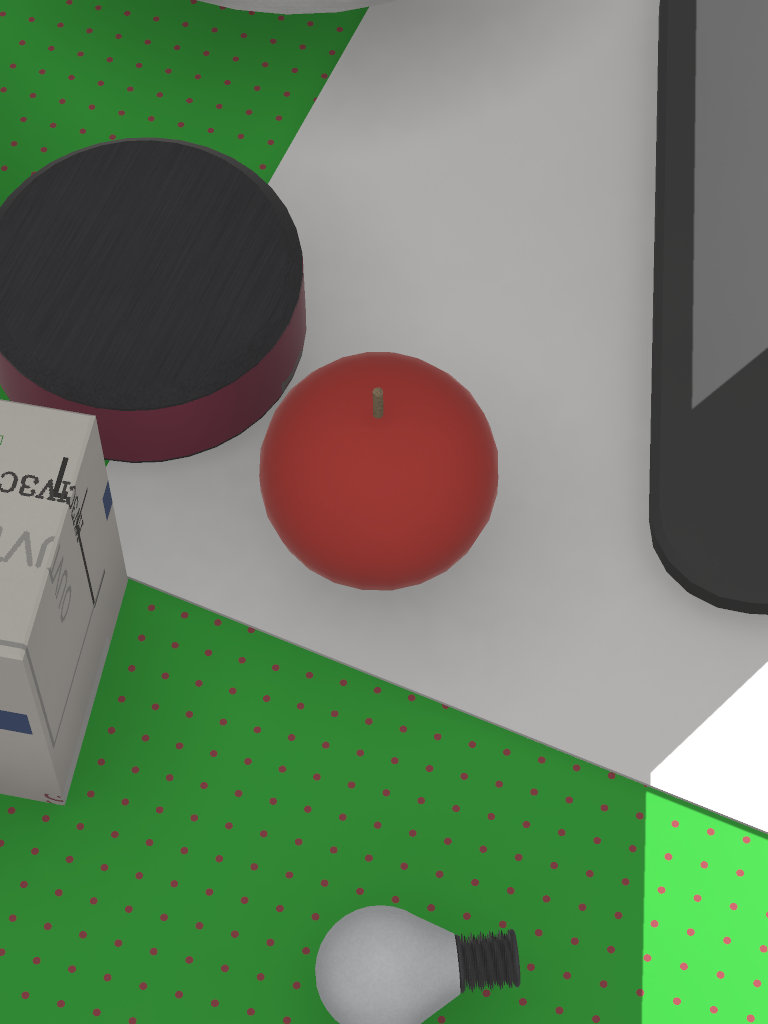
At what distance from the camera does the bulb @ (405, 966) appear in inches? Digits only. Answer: 23.2
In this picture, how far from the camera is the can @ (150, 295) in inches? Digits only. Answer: 26.4
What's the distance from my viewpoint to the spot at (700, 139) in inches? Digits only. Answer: 28.5
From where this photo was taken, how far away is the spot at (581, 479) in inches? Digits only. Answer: 26.9
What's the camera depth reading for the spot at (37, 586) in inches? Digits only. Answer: 22.7
